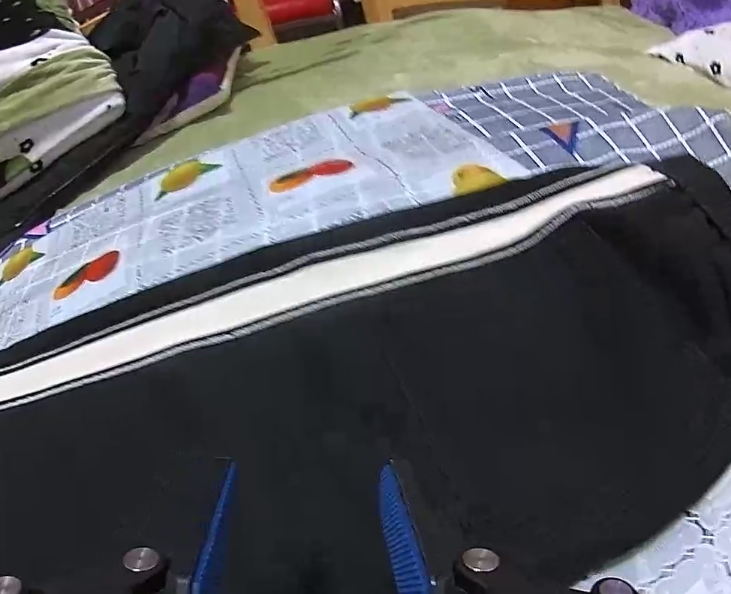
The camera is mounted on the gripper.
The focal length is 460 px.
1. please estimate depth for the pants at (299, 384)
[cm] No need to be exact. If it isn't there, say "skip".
25 cm.
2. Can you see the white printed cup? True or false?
false
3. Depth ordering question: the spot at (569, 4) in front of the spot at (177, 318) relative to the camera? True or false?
false
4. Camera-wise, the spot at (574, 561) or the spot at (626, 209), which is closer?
Looks like the spot at (574, 561).
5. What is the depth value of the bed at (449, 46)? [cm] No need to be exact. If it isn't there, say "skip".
75 cm or so.
